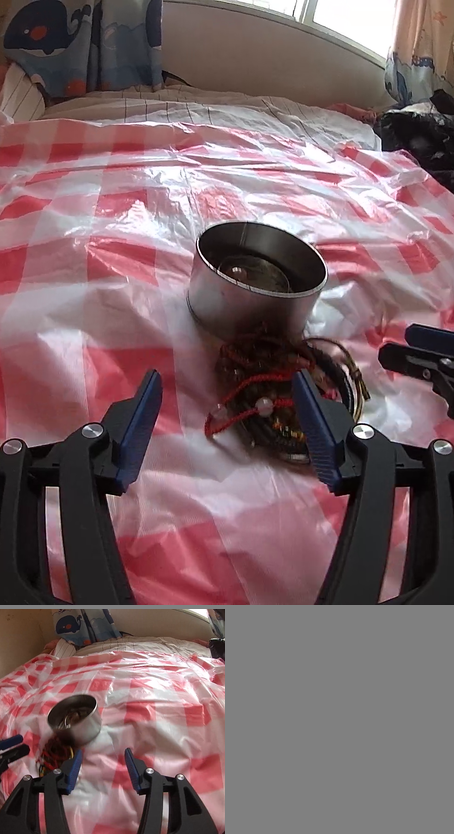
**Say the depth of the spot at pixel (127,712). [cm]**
19.8 cm

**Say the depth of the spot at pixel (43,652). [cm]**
59.5 cm

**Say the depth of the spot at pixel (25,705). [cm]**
30.6 cm

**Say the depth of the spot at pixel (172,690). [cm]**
21.3 cm

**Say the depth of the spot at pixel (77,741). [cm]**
17.2 cm

